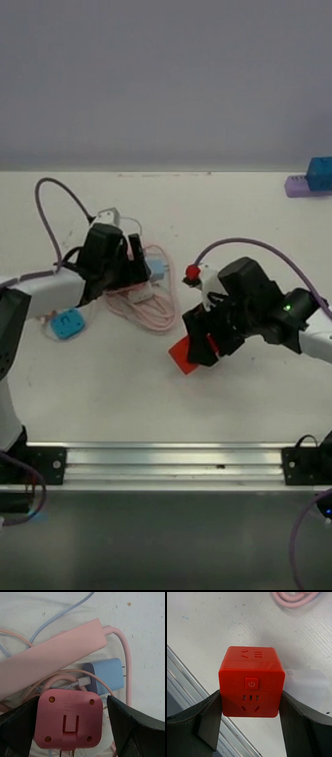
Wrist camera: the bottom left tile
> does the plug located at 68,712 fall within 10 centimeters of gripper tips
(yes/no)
yes
